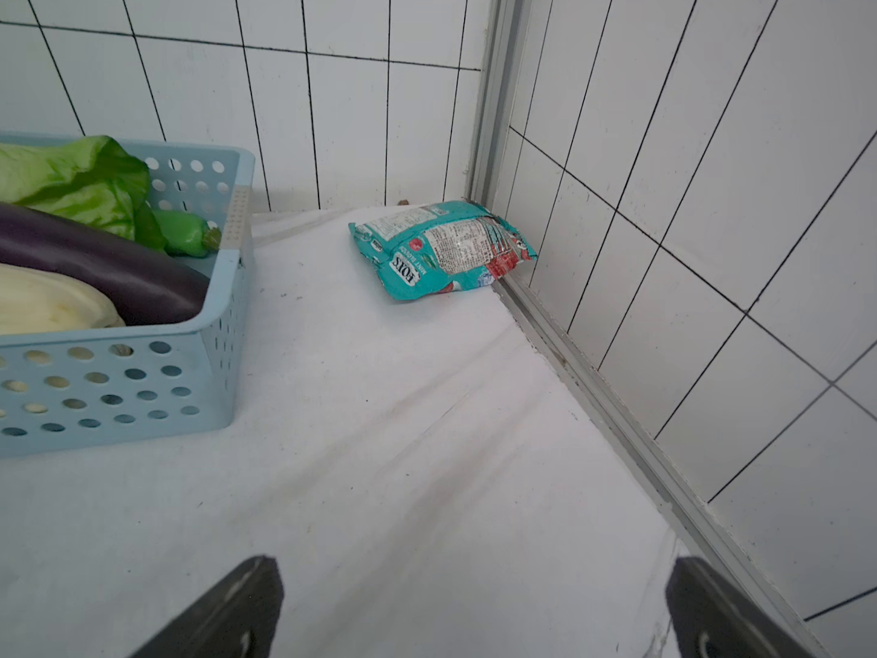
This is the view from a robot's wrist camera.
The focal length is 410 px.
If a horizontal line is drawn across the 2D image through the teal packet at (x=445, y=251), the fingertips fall below it.
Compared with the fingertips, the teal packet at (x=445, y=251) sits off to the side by 32mm to the left.
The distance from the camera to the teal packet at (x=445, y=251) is 380mm.
